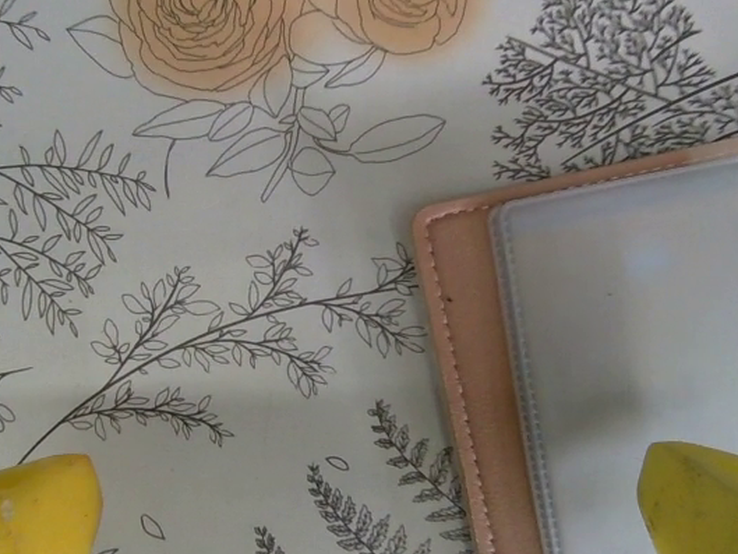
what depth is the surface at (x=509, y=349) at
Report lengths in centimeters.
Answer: 11.6cm
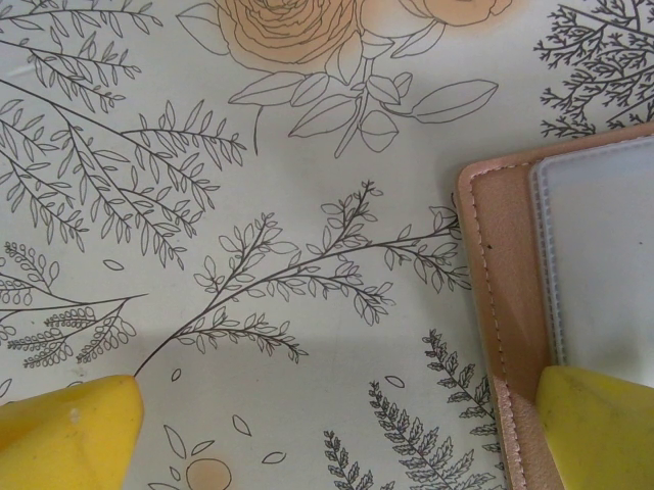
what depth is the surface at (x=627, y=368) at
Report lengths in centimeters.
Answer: 9.4cm
